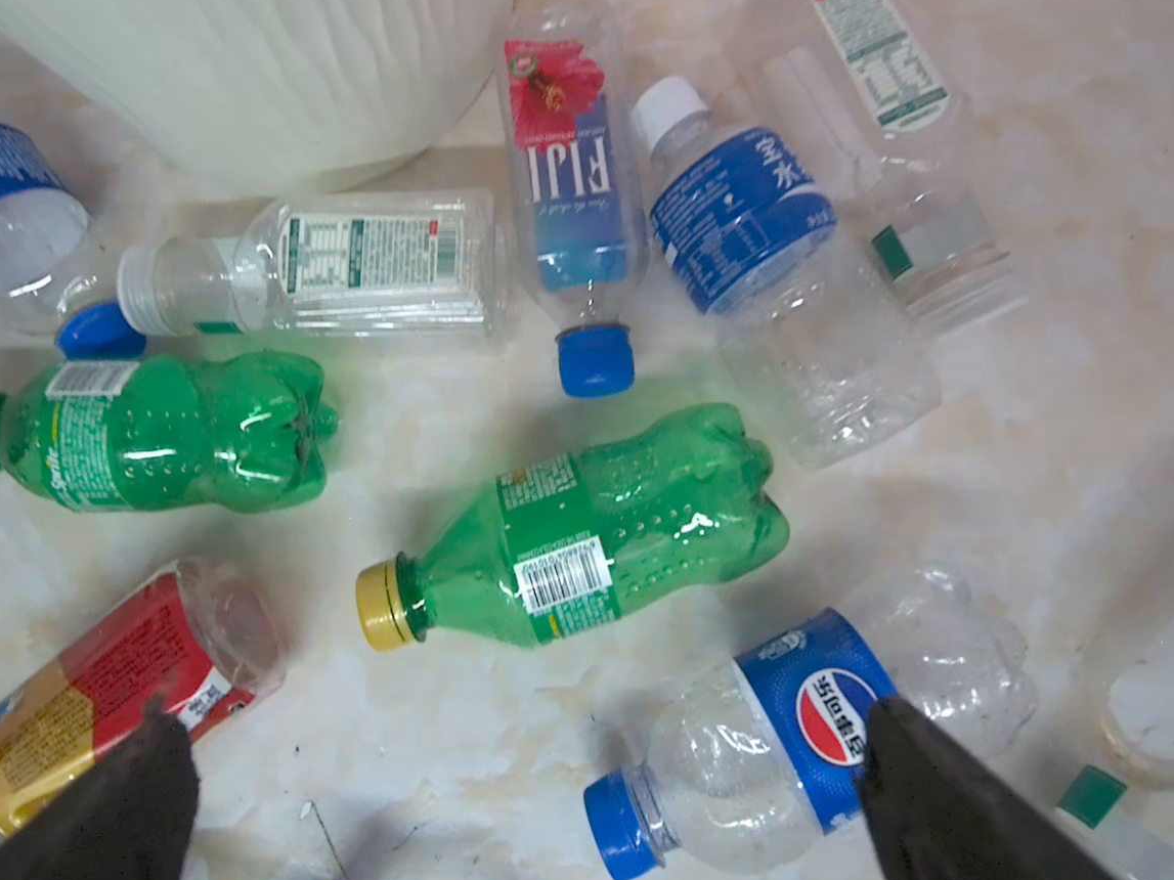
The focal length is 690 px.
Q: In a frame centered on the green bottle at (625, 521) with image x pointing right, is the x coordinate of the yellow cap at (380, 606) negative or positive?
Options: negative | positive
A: negative
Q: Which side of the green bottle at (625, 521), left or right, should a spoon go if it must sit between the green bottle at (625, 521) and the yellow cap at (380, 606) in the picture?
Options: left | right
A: left
